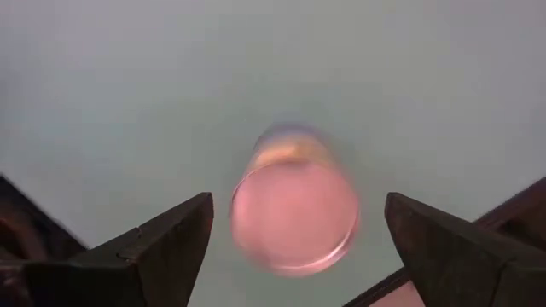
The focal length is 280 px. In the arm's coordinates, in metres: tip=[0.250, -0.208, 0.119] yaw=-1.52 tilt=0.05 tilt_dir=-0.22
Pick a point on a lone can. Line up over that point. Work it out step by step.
Lone can: at (293, 212)
Going straight down, the gripper lands at: (298, 190)
Error right in the picture ≈ -0.002 m
Error up in the picture ≈ -0.011 m
Picture right, in the arm's axes = (cos(yaw), sin(yaw)) = (cos(-1.52), sin(-1.52)) = (0.051, -0.999)
Picture up, in the arm's axes = (-sin(yaw), cos(yaw)) = (0.999, 0.051)
Move = error right · picture right + error up · picture up = -0.002 · (0.051, -0.999) + (-0.011) · (0.999, 0.051) = (-0.011, 0.001) m
Target = tip + move = (0.250, -0.208) + (-0.011, 0.001) = (0.239, -0.207) m
Distance to move = √((-0.011)² + 0.001²) = 0.011 m
Already lined up (within 0.02 m)? 0.011 < 0.02, so yes
